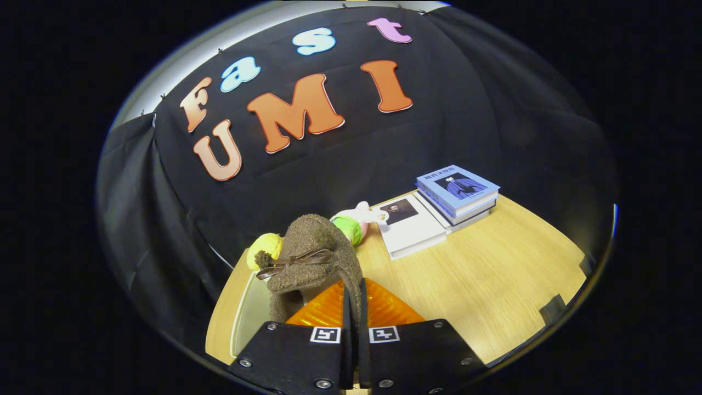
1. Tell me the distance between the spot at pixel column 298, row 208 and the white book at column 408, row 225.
About 52.2 cm
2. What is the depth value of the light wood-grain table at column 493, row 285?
About 24.8 cm
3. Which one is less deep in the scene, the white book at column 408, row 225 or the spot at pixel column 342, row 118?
The white book at column 408, row 225
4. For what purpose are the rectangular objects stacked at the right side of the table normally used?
Reading
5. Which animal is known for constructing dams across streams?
The beaver
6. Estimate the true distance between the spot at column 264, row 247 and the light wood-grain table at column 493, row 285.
About 68.7 cm
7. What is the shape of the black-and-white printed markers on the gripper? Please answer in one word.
Square
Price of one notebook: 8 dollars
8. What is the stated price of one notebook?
8 dollars
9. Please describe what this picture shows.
A fisheye view shows a gripper near a brown fuzzy item above a wooden table with books, in front of a black curtain bearing colourful letters that spell "Fast UMI".
